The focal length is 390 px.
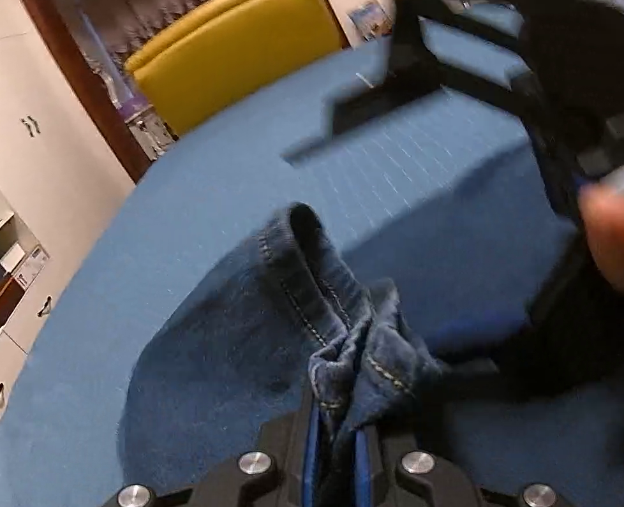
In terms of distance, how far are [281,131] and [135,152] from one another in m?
2.03

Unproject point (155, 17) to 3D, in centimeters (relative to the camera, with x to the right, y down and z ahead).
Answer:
(-149.6, -224.5, 303.9)

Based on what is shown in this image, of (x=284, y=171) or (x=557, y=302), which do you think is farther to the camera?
(x=284, y=171)

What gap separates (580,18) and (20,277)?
183.1cm

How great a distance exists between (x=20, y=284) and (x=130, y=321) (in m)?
1.34

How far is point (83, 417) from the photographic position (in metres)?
0.34

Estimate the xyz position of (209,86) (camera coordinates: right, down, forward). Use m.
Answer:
(-0.425, -0.691, 1.492)

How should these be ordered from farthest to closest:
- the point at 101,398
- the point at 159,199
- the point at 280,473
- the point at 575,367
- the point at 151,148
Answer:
1. the point at 151,148
2. the point at 159,199
3. the point at 101,398
4. the point at 575,367
5. the point at 280,473

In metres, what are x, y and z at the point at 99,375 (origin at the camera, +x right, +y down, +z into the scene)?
(-0.240, 0.130, 0.382)

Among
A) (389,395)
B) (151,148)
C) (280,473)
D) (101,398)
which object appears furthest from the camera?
(151,148)

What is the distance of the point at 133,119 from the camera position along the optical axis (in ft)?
8.03

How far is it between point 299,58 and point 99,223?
135.7cm

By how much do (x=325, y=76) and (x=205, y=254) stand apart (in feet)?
2.94

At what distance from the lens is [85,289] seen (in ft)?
2.14

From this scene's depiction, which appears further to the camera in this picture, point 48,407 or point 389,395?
point 48,407

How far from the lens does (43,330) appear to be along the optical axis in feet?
2.06

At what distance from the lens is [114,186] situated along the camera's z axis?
2.20 meters

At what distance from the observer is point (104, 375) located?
14.81 inches

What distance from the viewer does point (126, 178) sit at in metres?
2.35

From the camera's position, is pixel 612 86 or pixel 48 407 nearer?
pixel 612 86

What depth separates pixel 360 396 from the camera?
3.90 inches

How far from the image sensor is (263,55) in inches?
56.98

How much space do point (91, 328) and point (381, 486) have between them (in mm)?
539
